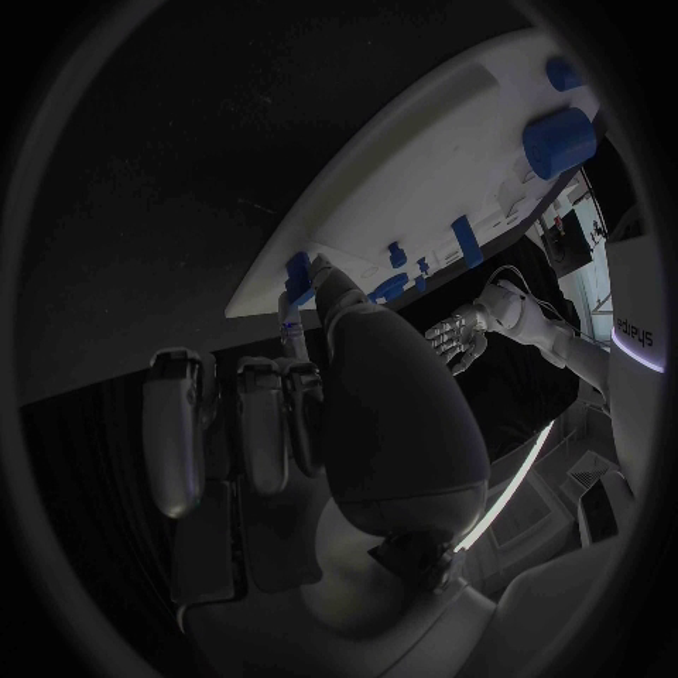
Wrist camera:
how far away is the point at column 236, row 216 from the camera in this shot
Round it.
Approximately 9cm

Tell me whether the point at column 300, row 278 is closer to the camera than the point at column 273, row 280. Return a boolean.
True

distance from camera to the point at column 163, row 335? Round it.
Approximately 14cm

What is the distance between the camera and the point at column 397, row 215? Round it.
Approximately 11cm

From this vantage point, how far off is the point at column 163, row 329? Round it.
Approximately 13cm

